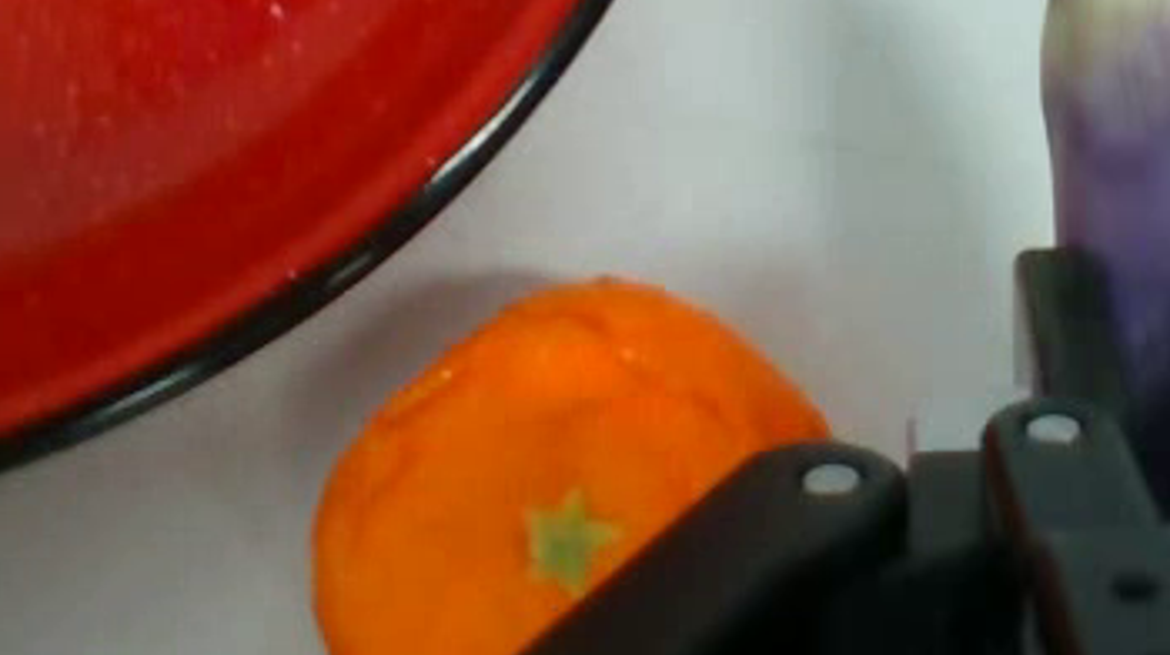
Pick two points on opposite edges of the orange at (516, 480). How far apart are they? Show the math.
Physical span ≈ 5.3 cm
Endpoints: (320, 626), (726, 326)
Apparent span = √((726 - 320)² + (626 - 326)²) = 505 px
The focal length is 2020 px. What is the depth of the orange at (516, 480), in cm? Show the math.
Depth = focal length × physical span / apparent span = 2020 × 5.3 / 505 = 21.2 cm
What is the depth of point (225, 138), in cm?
25.5
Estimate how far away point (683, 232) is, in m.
0.28
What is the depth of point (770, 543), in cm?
13.8
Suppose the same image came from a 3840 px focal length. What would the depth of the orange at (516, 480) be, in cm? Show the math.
Depth = focal length × physical span / apparent span = 3840 × 5.3 / 505 = 40.3 cm
